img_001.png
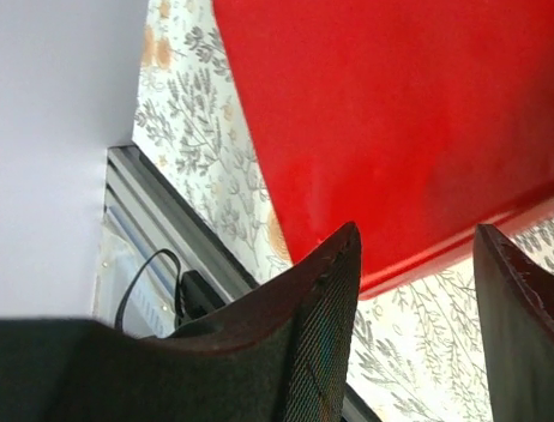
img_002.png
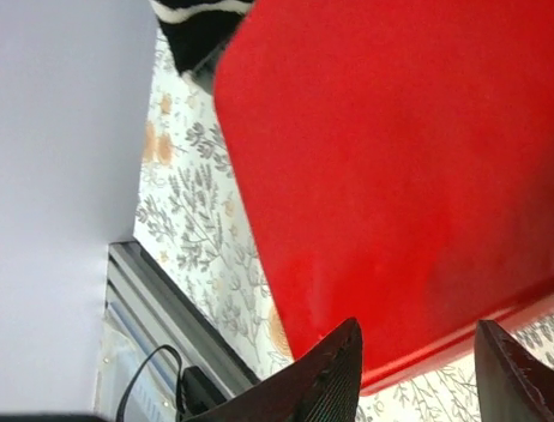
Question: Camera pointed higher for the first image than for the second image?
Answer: no

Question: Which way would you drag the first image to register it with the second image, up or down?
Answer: down

